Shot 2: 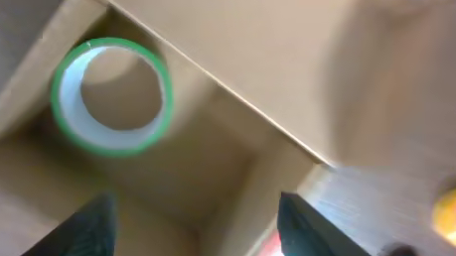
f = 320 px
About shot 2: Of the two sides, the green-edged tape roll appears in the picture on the left.
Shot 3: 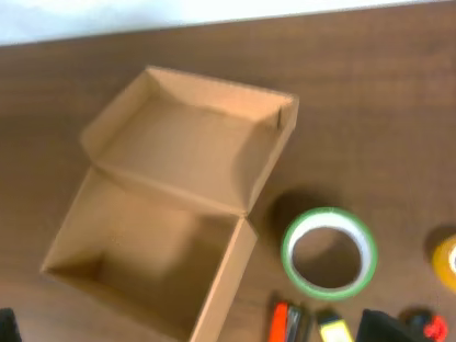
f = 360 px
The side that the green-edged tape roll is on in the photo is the right.
